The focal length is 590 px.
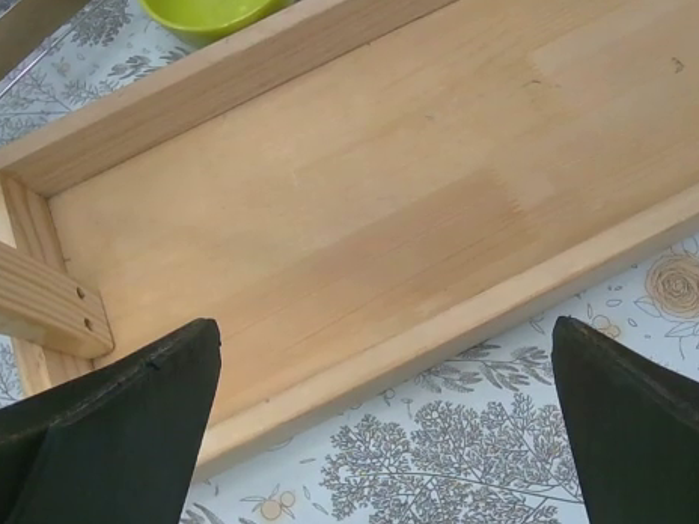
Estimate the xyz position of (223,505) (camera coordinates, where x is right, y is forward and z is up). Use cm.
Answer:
(-7.1, 34.2, -13.8)

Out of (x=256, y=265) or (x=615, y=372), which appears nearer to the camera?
(x=615, y=372)

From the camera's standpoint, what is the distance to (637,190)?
0.345 metres

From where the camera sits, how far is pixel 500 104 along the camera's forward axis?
0.379 metres

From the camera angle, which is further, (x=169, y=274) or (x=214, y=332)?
(x=169, y=274)

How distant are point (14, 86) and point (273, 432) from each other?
350mm

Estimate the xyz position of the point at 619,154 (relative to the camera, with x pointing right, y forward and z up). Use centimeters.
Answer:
(16.7, 35.4, 6.7)

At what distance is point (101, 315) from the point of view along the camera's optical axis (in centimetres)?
37.9

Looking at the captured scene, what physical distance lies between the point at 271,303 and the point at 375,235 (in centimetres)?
7.6

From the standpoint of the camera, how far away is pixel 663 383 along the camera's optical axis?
3.77 inches

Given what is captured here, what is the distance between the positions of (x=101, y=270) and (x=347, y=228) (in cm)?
16.3

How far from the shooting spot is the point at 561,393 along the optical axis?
139 millimetres

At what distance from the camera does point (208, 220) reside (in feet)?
1.289

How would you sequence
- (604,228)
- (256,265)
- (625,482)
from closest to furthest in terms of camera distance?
(625,482) < (604,228) < (256,265)

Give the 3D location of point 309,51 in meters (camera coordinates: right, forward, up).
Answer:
(-0.026, 0.399, 0.141)

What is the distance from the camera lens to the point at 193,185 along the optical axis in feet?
1.322

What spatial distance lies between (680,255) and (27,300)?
359mm

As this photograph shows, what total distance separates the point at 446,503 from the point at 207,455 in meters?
0.130

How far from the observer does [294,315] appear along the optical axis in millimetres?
363

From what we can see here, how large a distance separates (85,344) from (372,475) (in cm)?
18.2

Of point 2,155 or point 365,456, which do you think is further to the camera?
point 2,155

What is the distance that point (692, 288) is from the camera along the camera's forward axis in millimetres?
327

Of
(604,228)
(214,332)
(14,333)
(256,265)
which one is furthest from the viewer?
(256,265)
